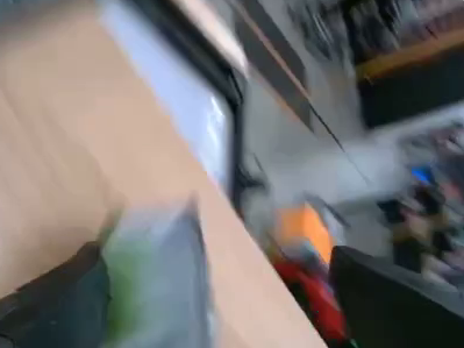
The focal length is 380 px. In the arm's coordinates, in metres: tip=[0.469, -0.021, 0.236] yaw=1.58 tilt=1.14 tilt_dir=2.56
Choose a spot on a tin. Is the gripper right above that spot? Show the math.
Tin: pixel (154, 293)
Going straight down, the gripper lands at: (178, 272)
Offset right in the image ≈ -0.004 m
Offset up in the image ≈ -0.007 m
Image right, in the arm's axes = (cos(yaw), sin(yaw)) = (cos(1.58), sin(1.58)) = (-0.009, 1.000)
Image up, in the arm's axes = (-sin(yaw), cos(yaw)) = (-1.000, -0.009)
Move = offset right · image right + offset up · image up = -0.004 · (-0.009, 1.000) + (-0.007) · (-1.000, -0.009) = (0.007, -0.004) m
New position = tip + move = (0.469, -0.021) + (0.007, -0.004) = (0.476, -0.025) m
Distance to move = √(0.007² + (-0.004)²) = 0.008 m
Lined up (within 0.02 m)? 0.008 < 0.02, so yes
